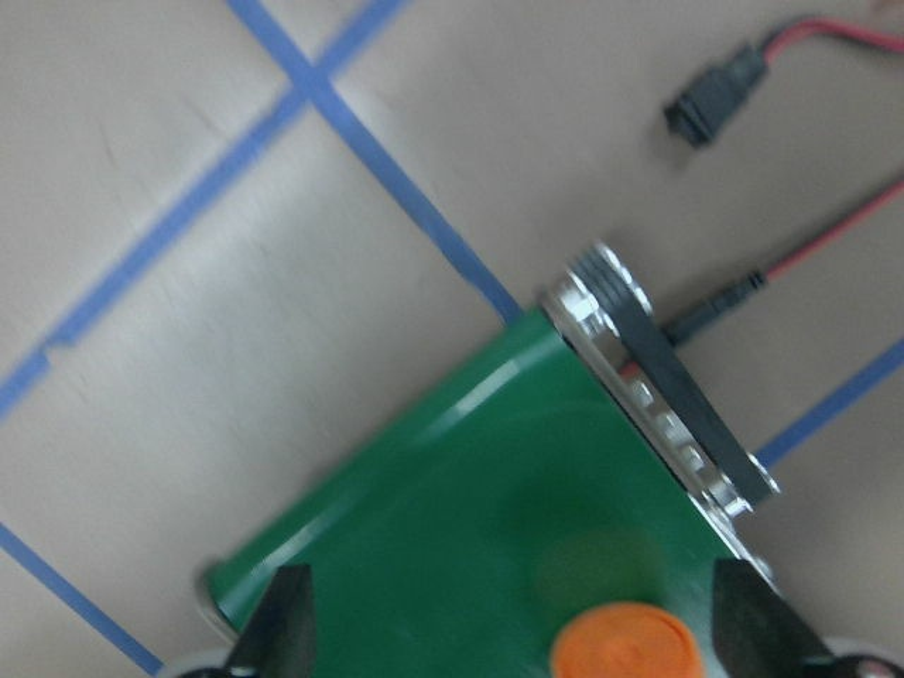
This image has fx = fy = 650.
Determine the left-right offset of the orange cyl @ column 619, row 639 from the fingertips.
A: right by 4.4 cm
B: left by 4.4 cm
A
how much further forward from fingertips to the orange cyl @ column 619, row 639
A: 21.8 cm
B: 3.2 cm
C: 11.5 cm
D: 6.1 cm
D
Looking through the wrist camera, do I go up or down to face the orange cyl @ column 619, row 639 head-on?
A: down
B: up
A
